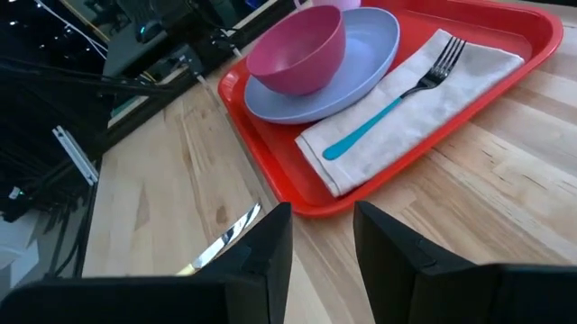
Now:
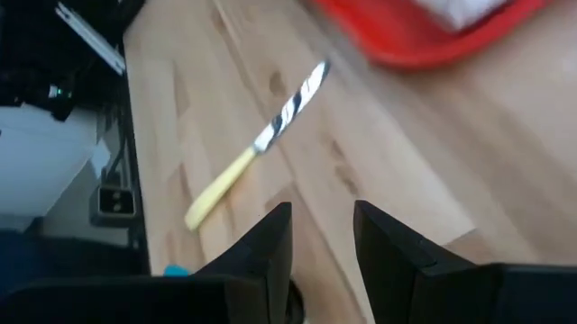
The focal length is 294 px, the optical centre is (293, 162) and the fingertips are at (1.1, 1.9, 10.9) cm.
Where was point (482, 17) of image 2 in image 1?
[348, 191]
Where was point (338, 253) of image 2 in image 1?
out of view
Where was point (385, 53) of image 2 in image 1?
[293, 206]
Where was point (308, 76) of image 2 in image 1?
[244, 215]
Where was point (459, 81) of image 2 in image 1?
[336, 229]
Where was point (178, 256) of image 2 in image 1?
out of view
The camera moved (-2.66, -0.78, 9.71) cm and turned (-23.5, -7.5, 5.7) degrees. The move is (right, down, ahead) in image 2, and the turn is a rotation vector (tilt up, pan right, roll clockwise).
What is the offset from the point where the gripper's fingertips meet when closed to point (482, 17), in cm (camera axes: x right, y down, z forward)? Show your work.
In image 1: (348, 191)
Lens distortion: small
With the camera's turn undone = (348, 191) rotated by (23.5, 7.5, -5.7) degrees = (390, 58)
Disparity in x = 390 - 482 = -92 px
Pixels from centre = 390 - 293 = 97 px
Depth = (focal length · move right - pixels from centre · move ahead) / disparity = (294 · (-2.66) - 97 · 9.71) / (-92) = (-782.04 - 941.87) / (-92) = -1723.91 / (-92) = 18.7 cm
Right of the camera ≈ 12.2 cm
Down from the camera ≈ -9.4 cm
From the fingertips = (right, down, depth) - fingertips = (12.2, -9.4, 18.7) - (1.1, 1.9, 10.9) = (11.1, -11.3, 7.8) cm
Would the fingertips close on that exact spot? no
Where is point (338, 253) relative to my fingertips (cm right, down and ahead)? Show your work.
In image 1: out of view, so can't triangulate
Estimated depth ≈ 21.4 cm
Right of the camera = (x - centre x) · depth / focal length = (338 - 293) · 21.4 / 294 = 3.3 cm
Down from the camera = (y - centre y) · depth / focal length = (253 - 162) · 21.4 / 294 = 6.6 cm
From the fingertips = (right, down, depth) - fingertips = (3.3, 6.6, 21.4) - (1.1, 1.9, 10.9) = (2.2, 4.7, 10.5) cm
Would the fingertips close on that exact spot? no
